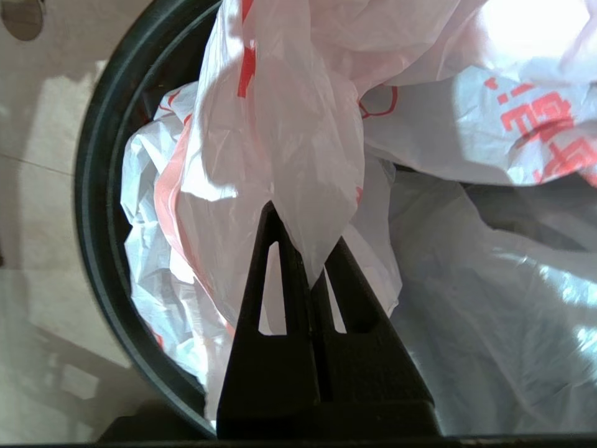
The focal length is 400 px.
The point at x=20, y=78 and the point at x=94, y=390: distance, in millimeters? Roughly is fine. 497 mm
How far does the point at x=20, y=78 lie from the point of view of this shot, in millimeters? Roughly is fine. 463 mm
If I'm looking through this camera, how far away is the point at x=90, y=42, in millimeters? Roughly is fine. 428 mm
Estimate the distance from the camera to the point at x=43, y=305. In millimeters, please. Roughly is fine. 602 mm
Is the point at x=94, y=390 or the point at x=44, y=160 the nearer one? the point at x=44, y=160
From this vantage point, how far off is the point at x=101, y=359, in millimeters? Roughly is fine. 617 mm
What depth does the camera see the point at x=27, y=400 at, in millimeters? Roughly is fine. 709 mm
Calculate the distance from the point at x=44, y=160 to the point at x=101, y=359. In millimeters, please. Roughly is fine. 323 mm
